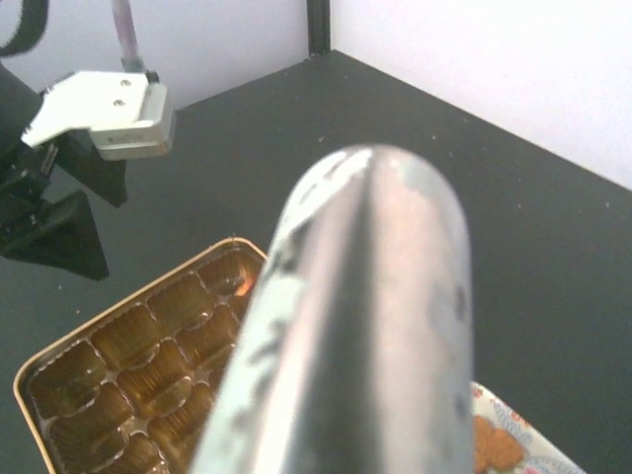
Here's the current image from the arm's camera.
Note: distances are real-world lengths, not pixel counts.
Distance from pixel (596, 66) to pixel (19, 330)?
Roughly 615 mm.
Camera distance of pixel (19, 330)?
About 364 mm.
Determine the distance from pixel (22, 428) to pixel (10, 263).
roughly 178 mm
